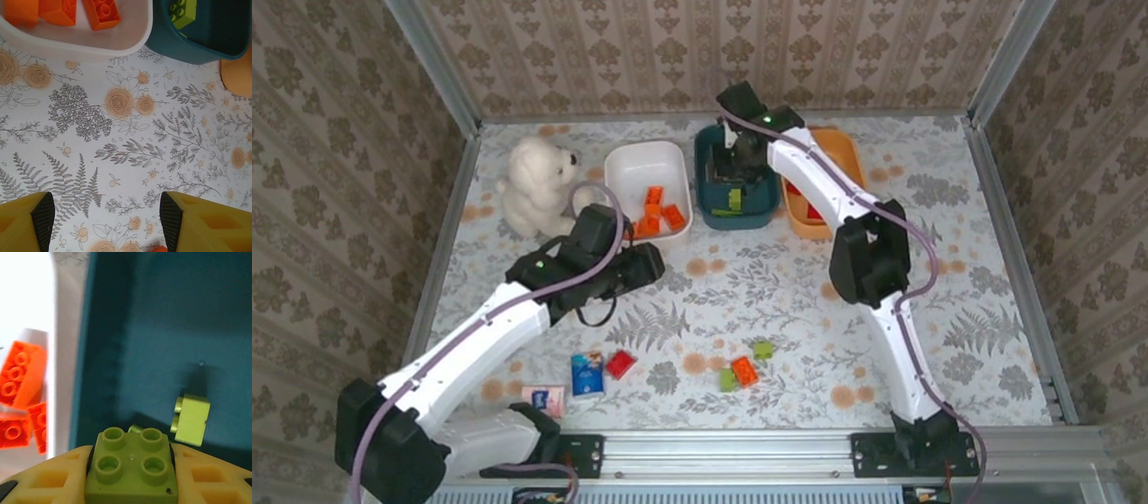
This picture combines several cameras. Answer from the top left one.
Q1. you need to point at the white tub seen at 70,45 - up or down in your camera picture?
A1. In my own camera frame, to point at the white tub seen at 70,45 I have to go up.

Q2. Relative to the hand, does the white tub seen at 70,45 fall on the left or right?
A2. Relative to my fingers, the white tub seen at 70,45 is on my left.

Q3. Ignoring left-right and up-down, how far ahead of the fingers along the gripper's pointing direction is the white tub seen at 70,45?
A3. Depth-wise, along the approach, the white tub seen at 70,45 lies in front of the fingers by 12 cm.

